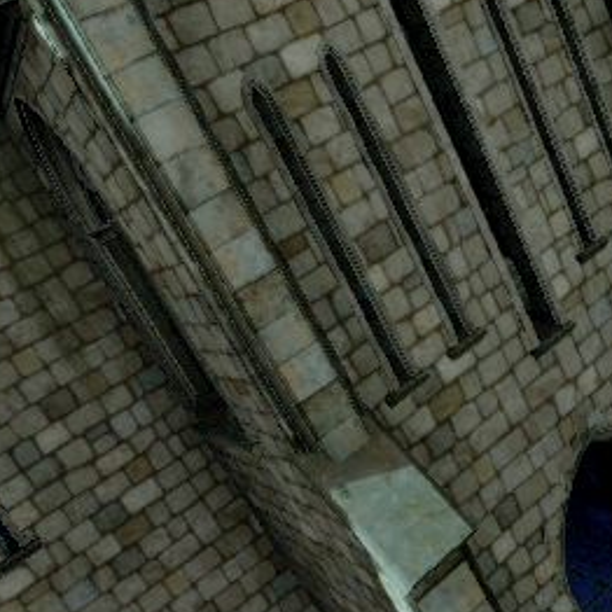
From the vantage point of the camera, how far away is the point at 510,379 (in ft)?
29.2

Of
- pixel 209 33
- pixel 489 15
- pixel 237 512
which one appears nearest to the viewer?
pixel 209 33

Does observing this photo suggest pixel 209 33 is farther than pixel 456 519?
Yes

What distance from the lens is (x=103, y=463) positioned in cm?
1029

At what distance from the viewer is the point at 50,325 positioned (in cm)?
1010

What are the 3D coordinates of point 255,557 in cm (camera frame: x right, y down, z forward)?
(-70, 374, 1085)

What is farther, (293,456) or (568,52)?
(568,52)

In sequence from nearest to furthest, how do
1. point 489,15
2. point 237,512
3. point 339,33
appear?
point 339,33 < point 489,15 < point 237,512

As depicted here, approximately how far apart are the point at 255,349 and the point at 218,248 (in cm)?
100

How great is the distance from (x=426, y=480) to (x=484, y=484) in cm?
177

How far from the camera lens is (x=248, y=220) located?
7066 mm

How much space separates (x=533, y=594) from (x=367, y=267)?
4.70m

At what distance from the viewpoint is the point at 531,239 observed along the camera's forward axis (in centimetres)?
908

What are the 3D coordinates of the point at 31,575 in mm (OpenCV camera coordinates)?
(-3501, 3539, 9809)

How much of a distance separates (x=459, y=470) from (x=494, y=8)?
550cm

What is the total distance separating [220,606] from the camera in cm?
1056

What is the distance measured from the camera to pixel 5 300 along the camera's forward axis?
992cm

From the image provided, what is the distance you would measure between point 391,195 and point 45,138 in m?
4.08

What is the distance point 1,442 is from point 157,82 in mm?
5390

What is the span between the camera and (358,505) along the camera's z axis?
7104 mm

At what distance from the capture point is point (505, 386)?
8867 millimetres

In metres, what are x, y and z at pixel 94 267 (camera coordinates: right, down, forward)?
(-2.77, -0.45, 10.50)

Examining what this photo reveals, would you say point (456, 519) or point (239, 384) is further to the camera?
point (239, 384)
